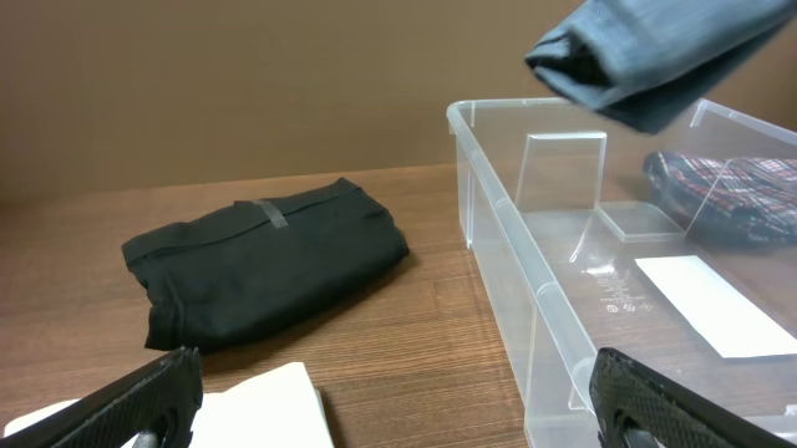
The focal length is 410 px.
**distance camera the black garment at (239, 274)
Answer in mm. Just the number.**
343

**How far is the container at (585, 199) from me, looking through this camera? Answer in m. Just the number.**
0.492

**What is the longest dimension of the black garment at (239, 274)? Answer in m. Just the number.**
0.225

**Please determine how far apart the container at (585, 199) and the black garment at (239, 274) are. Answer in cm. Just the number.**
39.9

